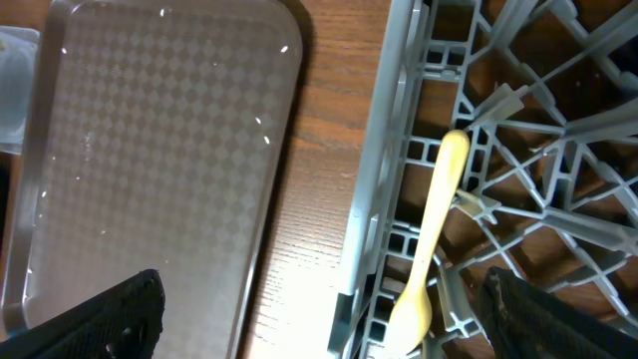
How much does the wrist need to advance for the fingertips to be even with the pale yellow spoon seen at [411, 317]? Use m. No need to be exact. 0.08 metres.
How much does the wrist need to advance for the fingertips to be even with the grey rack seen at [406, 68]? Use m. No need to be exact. 0.10 metres.
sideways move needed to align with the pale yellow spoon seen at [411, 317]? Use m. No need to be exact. 0.06 metres to the right.
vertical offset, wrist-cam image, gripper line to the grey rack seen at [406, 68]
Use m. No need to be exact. 0.05 metres up.
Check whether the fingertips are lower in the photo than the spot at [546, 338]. No.
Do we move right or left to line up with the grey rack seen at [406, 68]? Right.
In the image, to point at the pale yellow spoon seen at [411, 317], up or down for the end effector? Down.
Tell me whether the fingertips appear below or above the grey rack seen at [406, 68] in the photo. Below.
